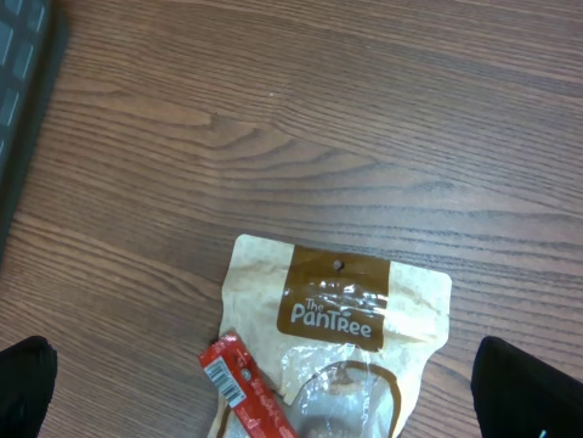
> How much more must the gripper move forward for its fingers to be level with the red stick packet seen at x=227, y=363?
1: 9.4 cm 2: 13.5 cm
2
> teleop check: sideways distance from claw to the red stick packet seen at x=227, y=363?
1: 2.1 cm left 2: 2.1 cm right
1
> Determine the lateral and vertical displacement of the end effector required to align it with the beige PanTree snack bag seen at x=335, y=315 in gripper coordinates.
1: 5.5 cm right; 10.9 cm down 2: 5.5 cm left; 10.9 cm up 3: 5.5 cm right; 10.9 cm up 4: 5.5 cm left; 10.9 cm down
1
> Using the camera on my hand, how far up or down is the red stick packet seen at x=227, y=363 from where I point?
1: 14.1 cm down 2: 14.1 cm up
1
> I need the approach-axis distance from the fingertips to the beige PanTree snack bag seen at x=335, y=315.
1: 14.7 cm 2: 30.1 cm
1
